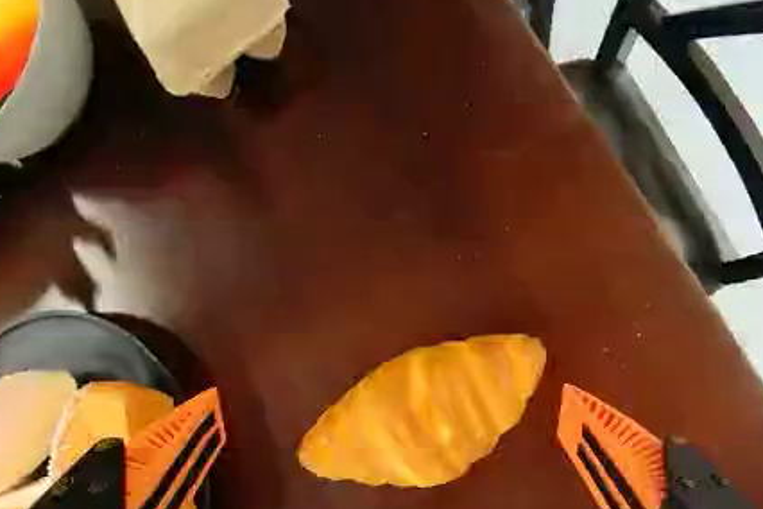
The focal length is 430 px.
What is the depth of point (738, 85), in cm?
84.5
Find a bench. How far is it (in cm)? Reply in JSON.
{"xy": [393, 223], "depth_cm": 27.0}
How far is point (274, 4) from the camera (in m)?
0.259
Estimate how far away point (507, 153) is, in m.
0.255
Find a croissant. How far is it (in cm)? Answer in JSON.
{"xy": [423, 414], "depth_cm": 20.9}
